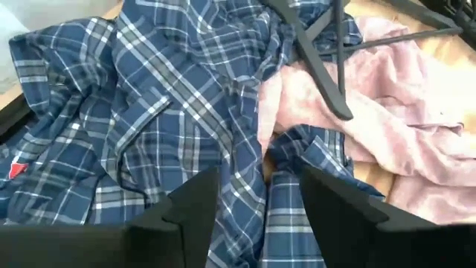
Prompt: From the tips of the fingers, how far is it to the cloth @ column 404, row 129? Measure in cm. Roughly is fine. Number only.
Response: 34

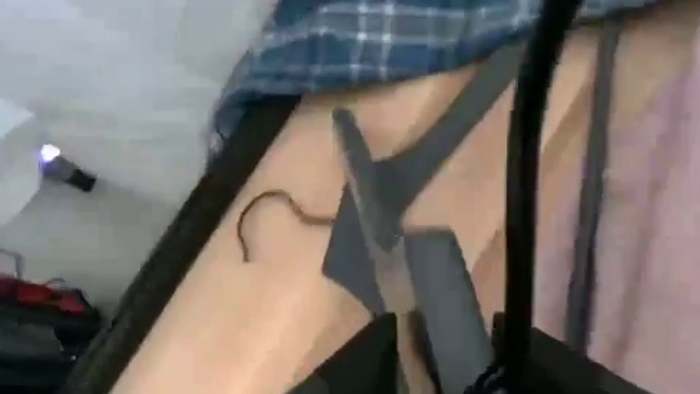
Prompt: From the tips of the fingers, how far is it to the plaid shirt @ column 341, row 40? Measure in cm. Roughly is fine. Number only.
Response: 28

